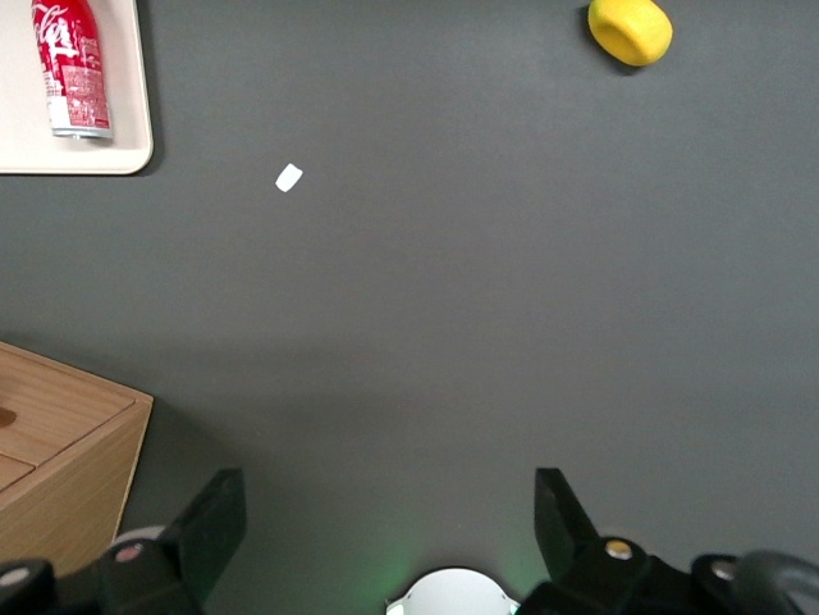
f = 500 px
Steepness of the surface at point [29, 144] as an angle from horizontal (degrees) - 1 deg
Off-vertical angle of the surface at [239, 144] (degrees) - 90 deg
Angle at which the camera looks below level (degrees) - 76 deg
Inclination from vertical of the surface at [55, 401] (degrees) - 2 deg
